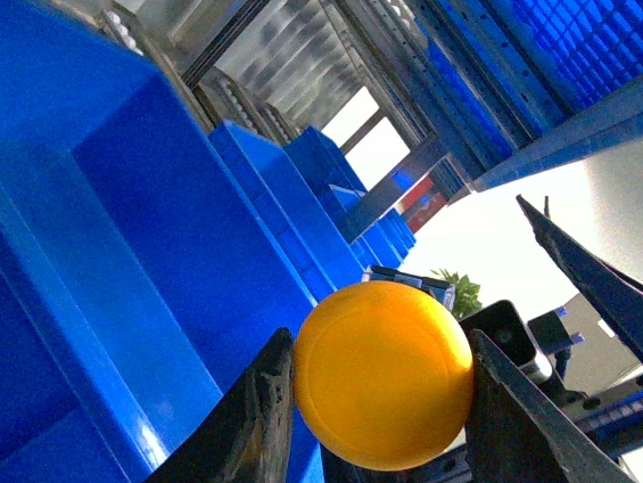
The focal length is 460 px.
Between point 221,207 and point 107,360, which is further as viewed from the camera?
point 221,207

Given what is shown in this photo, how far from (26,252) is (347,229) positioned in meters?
0.835

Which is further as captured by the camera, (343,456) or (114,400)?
(114,400)

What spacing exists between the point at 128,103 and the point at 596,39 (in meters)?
0.470

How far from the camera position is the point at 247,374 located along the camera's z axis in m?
0.081

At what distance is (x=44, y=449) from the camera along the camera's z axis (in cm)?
20.5

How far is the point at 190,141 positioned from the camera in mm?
526

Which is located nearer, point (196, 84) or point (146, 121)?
point (146, 121)

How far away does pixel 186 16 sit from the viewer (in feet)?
3.606

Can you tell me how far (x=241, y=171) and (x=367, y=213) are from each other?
40.5 centimetres

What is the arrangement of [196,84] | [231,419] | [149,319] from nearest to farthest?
[231,419]
[149,319]
[196,84]

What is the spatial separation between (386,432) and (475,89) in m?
0.569

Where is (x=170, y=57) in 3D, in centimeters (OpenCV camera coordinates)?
(-34.8, -42.3, 105.2)

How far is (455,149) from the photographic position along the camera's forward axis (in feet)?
2.892

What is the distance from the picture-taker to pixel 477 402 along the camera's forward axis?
0.090 meters

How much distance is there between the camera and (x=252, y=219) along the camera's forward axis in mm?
524

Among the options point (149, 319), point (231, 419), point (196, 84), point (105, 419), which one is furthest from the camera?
point (196, 84)

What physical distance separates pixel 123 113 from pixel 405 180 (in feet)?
1.971

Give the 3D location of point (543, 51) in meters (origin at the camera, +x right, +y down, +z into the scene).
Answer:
(0.197, -0.168, 0.396)

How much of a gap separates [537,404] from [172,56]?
1.161 m

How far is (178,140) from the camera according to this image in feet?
1.731

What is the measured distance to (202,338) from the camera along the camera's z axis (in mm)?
536

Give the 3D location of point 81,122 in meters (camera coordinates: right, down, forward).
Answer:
(-0.267, -0.133, 0.511)
